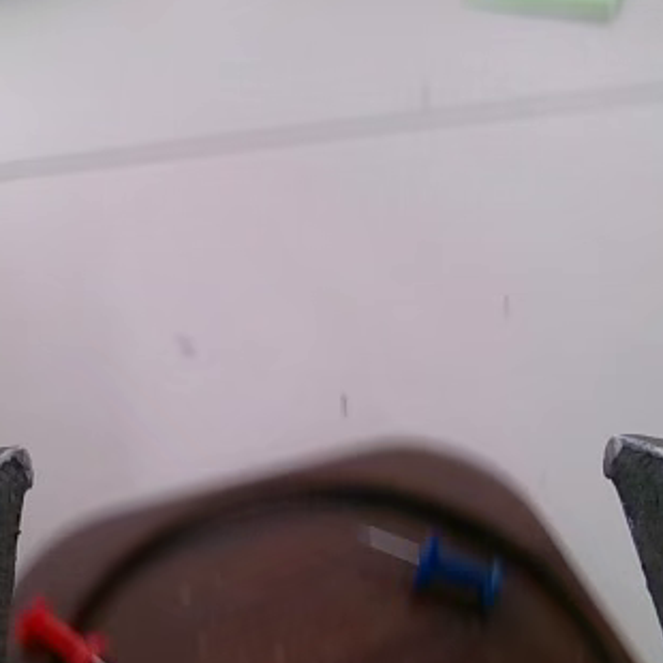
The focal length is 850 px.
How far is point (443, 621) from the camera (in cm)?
13.1
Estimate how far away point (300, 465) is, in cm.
16.3
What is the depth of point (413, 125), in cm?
24.9
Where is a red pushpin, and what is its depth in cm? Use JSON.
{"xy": [41, 627], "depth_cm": 13.1}
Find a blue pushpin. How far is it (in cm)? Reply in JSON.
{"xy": [437, 563], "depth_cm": 13.6}
